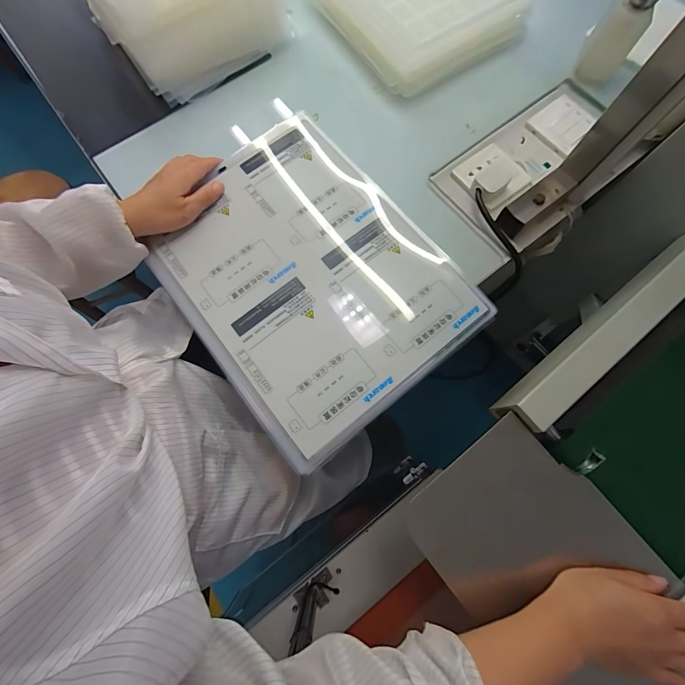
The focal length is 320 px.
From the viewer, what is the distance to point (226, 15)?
0.514 metres

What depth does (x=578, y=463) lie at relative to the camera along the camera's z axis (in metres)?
0.372

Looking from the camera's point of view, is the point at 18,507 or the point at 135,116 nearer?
the point at 18,507

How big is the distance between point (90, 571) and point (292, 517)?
0.344 metres

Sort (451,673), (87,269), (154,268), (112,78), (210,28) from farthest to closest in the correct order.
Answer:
(112,78)
(210,28)
(154,268)
(87,269)
(451,673)

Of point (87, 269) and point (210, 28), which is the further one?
point (210, 28)

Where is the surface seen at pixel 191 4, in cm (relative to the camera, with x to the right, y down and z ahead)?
(-22.6, -50.5, 48.0)

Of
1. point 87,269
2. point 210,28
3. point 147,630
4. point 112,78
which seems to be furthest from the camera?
point 112,78

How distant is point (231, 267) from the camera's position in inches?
15.77

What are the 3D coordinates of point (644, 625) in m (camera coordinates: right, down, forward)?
(0.288, 0.270, 0.315)

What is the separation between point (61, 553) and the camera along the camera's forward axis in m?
0.170

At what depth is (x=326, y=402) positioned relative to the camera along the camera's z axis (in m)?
0.359

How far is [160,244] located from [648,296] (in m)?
0.608

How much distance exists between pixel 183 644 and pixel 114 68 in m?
0.909

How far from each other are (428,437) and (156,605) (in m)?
0.836

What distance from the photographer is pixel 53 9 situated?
2.047 feet

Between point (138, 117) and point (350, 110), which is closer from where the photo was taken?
point (350, 110)

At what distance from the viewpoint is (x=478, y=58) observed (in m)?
0.528

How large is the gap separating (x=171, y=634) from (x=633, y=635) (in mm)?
412

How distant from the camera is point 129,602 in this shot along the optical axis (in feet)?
0.541

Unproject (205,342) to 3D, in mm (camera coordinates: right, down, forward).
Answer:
(-165, 0, 386)

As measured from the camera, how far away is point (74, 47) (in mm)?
635

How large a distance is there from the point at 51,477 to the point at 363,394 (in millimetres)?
261
